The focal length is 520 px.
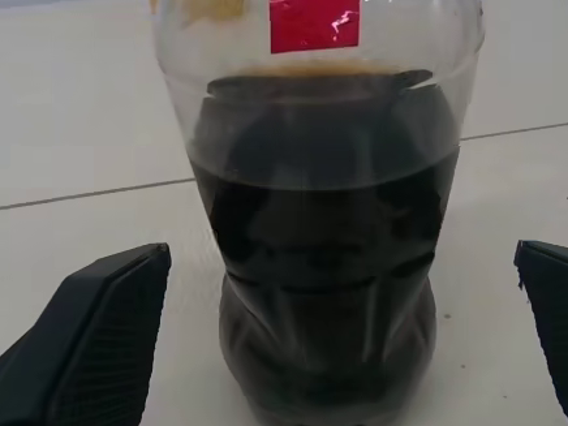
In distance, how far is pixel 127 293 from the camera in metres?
0.081

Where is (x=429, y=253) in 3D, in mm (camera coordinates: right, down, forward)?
(32, 9, 111)

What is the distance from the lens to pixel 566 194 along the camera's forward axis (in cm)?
22.0

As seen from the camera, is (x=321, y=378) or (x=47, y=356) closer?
(x=47, y=356)

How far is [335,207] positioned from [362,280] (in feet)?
0.062

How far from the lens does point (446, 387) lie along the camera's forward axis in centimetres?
14.4

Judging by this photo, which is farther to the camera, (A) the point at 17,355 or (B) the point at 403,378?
(B) the point at 403,378

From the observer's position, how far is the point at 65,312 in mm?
70

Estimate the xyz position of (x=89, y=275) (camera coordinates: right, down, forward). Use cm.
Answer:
(-2.9, 1.0, 7.9)

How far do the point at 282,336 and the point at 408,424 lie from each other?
53 mm

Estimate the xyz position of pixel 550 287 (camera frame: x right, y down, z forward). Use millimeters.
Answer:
(48, 13, 90)

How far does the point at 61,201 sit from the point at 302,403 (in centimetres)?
16.8

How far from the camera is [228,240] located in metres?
0.099

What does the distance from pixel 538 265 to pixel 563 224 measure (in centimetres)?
12.5

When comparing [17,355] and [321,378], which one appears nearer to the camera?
[17,355]

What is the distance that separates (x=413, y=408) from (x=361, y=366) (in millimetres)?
38

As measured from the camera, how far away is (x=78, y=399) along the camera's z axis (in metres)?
0.064

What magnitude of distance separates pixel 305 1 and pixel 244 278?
56mm

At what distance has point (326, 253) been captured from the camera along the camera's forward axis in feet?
0.302

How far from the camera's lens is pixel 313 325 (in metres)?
0.106

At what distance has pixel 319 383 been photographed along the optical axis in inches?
4.65
